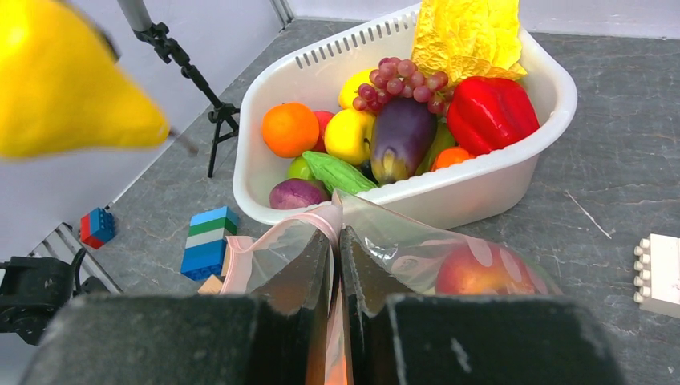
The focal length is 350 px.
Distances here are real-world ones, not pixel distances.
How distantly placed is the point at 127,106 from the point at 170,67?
0.697 metres

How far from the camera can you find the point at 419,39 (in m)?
0.381

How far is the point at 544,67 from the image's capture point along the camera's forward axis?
33.2 centimetres

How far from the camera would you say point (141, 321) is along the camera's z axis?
0.105 feet

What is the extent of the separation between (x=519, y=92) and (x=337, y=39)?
0.249 metres

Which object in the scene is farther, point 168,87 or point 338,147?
point 168,87

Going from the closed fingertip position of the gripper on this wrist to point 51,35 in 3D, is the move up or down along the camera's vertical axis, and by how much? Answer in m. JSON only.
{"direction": "up", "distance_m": 0.082}

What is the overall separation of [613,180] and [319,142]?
34.9cm

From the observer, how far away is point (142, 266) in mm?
557

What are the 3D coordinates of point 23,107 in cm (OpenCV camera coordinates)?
(-12.5, -3.4, 13.6)

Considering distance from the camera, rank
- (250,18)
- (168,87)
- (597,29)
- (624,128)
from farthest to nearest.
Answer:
(250,18)
(168,87)
(597,29)
(624,128)

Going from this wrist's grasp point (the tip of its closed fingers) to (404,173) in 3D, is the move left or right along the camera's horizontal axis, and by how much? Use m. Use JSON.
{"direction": "right", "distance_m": 0.070}

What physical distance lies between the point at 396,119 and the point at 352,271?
31.2 cm

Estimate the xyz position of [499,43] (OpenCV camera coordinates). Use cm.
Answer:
(17.1, -16.0, 36.6)

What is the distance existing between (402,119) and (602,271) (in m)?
0.253

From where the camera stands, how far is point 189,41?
30.75 inches

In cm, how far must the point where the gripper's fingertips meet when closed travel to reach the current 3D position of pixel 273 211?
18.9

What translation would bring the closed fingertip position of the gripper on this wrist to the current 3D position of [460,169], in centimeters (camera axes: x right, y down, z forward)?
(10.2, -3.7, 13.6)

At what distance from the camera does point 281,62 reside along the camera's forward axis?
482 millimetres

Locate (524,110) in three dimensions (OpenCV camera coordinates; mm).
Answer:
(173, -77, 319)

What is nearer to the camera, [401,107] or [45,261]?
[401,107]

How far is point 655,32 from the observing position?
1.605ft

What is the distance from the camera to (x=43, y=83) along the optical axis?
0.139m

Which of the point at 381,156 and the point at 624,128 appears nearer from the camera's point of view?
the point at 381,156

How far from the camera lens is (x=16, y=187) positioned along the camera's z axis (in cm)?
62.8

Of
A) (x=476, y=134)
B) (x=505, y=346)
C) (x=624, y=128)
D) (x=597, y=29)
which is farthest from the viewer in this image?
(x=597, y=29)

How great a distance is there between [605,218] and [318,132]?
343 mm
